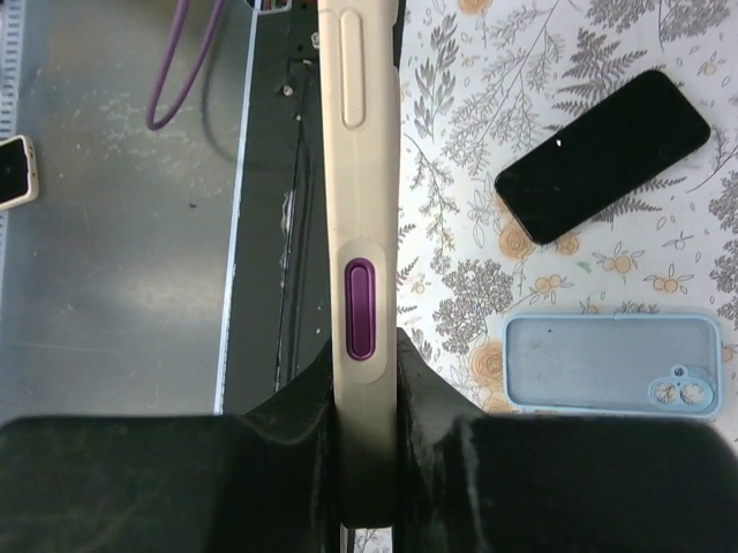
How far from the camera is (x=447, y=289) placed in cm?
39.0

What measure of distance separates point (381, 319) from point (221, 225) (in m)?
0.41

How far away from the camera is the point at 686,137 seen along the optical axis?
0.33 m

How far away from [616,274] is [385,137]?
13.09 inches

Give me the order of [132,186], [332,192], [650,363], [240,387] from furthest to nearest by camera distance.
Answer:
[132,186], [240,387], [650,363], [332,192]

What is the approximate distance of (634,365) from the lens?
1.125 ft

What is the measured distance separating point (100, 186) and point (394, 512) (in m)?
0.55

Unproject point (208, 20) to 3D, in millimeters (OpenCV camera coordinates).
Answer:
(-175, -276, 472)

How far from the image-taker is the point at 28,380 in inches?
21.44

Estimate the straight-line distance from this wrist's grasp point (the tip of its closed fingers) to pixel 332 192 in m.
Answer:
0.08

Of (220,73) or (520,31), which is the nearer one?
(520,31)

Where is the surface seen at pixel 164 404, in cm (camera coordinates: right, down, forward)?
(-22.4, 13.2, 48.0)

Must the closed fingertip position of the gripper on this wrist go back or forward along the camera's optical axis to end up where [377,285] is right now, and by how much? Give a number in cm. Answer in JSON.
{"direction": "back", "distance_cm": 6.7}

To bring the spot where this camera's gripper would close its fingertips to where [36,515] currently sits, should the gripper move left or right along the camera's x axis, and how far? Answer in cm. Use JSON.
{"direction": "left", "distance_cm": 2.1}

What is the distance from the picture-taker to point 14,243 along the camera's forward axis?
55.6cm

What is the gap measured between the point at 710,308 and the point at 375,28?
36.4 cm

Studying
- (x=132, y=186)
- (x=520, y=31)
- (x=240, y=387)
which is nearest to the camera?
(x=520, y=31)

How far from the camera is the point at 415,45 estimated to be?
402 mm

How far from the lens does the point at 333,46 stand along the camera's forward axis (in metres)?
0.07

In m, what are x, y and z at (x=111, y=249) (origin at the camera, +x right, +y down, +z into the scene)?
(-0.296, -0.036, 0.506)

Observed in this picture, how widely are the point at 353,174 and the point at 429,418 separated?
43 mm

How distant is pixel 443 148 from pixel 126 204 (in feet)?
1.16

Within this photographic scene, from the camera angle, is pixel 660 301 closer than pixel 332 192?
No

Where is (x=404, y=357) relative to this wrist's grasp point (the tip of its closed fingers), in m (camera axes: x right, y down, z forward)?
(0.009, -0.001, -0.038)

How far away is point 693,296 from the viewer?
0.33m

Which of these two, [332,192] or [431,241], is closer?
[332,192]

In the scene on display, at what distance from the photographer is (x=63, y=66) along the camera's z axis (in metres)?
0.54
